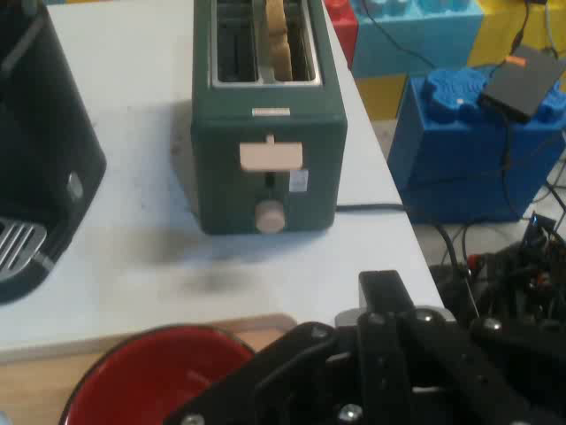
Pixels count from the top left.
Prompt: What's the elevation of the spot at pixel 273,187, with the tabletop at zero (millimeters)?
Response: Its height is 83 mm.

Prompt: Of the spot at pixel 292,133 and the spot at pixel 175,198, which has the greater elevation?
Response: It's the spot at pixel 292,133.

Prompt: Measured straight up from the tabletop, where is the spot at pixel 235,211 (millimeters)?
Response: It's 48 mm up.

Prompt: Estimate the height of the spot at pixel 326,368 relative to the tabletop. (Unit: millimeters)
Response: It's 327 mm up.

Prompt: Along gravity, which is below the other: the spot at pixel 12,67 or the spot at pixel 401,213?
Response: The spot at pixel 401,213 is lower.

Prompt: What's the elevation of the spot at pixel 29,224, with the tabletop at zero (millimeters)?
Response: Its height is 27 mm.

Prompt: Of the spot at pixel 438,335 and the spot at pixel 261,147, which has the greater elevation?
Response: It's the spot at pixel 438,335.

